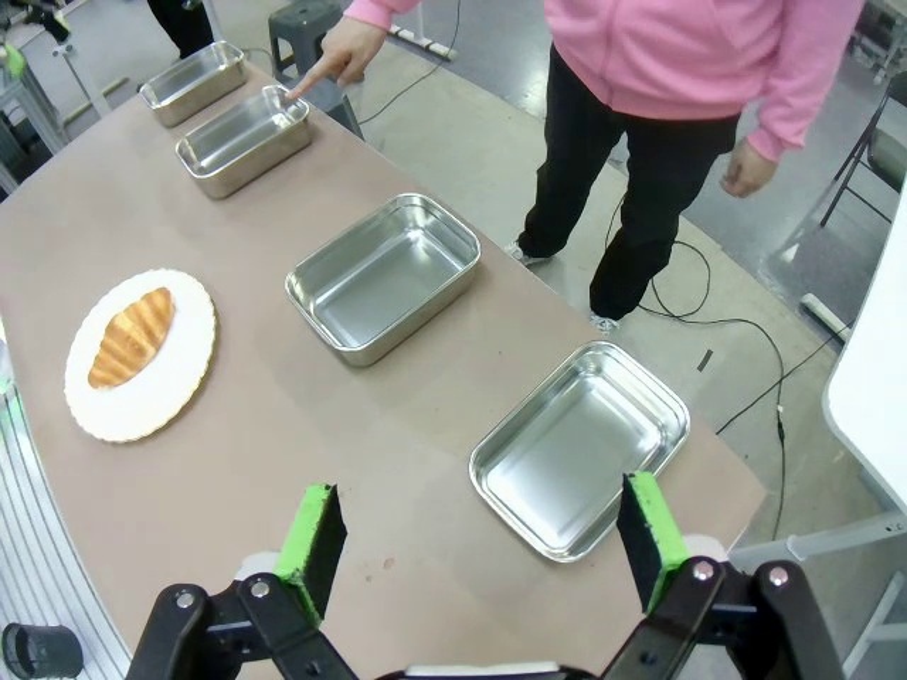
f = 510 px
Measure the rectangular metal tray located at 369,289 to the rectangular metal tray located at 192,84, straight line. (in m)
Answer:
approximately 0.634 m
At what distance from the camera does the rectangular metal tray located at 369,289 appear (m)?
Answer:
approximately 0.558 m
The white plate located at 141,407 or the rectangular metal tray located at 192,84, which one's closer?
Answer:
the white plate
